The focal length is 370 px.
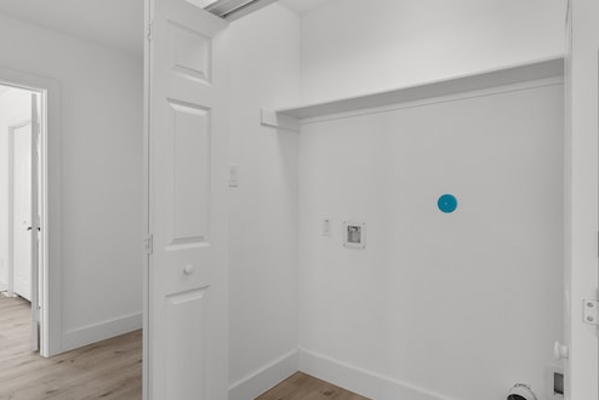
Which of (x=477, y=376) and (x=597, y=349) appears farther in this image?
(x=477, y=376)

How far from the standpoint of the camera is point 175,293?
1573 millimetres

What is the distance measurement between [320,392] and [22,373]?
2.09m

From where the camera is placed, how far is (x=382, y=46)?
229 centimetres

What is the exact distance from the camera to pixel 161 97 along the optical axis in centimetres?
150

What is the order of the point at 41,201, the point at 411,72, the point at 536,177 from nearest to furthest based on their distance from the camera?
the point at 536,177 < the point at 411,72 < the point at 41,201

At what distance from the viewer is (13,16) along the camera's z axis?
266cm

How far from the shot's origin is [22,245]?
4216 millimetres

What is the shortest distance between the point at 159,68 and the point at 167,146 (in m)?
0.31

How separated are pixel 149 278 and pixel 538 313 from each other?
177 cm

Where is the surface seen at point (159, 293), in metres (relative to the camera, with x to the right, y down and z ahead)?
(-0.57, 0.38, 1.50)

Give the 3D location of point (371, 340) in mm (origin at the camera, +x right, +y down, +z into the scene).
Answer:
(443, 864, 2302)

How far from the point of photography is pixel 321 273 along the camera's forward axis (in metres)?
2.53

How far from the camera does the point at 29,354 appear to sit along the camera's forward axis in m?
2.85

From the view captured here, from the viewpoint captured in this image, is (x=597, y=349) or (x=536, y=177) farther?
(x=536, y=177)

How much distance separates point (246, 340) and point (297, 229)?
2.65 ft

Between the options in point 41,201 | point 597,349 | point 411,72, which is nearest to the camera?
point 597,349

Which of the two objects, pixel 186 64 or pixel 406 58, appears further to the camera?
pixel 406 58

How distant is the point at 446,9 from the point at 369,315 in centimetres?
182

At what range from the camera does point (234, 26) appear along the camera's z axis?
2155 millimetres

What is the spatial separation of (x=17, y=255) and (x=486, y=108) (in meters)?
5.04

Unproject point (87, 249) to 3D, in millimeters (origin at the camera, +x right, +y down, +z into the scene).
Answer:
(-1817, 421, 3129)

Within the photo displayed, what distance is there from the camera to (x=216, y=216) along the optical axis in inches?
68.8
